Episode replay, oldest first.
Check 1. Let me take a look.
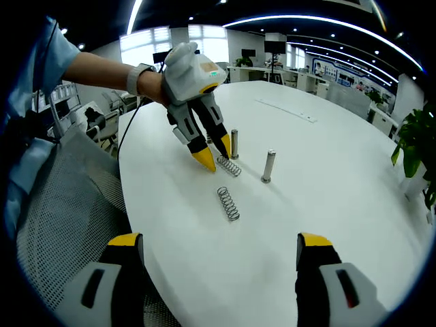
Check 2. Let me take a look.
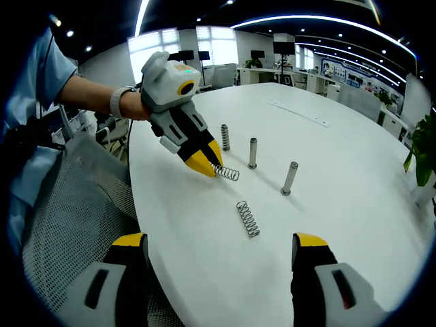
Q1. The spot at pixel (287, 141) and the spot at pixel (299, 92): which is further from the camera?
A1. the spot at pixel (299, 92)

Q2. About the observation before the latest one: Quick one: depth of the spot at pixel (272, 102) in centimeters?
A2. 57.5 cm

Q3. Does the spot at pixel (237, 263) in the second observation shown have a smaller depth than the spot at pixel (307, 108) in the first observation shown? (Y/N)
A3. Y

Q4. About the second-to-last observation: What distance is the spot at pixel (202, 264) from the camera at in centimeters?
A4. 14.5 cm

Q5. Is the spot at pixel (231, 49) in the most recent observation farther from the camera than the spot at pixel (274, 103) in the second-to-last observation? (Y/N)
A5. Y

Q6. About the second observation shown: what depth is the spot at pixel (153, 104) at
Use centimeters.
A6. 16.8 cm

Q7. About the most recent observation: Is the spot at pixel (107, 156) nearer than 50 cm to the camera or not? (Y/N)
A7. Y

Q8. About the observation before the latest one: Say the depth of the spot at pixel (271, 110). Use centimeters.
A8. 49.2 cm

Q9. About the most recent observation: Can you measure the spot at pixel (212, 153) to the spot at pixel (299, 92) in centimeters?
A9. 94.6 cm

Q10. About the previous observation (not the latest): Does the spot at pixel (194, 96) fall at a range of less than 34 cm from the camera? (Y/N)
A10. Y

